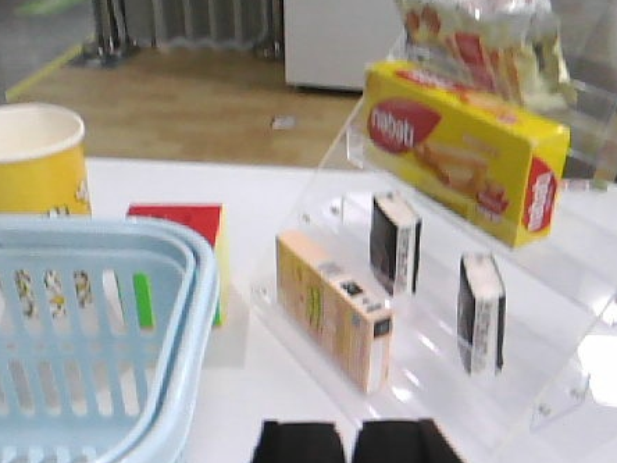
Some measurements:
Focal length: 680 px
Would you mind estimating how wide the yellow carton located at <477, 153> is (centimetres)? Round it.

Just about 9 centimetres.

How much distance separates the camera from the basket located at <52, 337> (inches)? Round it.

19 inches from the camera.

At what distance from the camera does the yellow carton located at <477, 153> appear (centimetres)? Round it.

50 centimetres from the camera.

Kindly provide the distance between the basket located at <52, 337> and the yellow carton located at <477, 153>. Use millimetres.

327 millimetres

